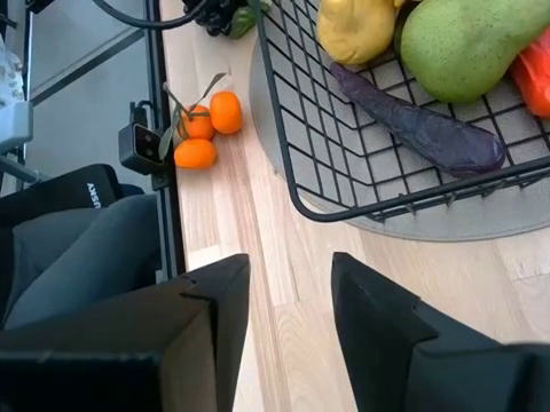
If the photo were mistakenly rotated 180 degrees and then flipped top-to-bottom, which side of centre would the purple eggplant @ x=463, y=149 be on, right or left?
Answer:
left
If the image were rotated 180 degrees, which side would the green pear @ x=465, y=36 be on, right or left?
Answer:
left
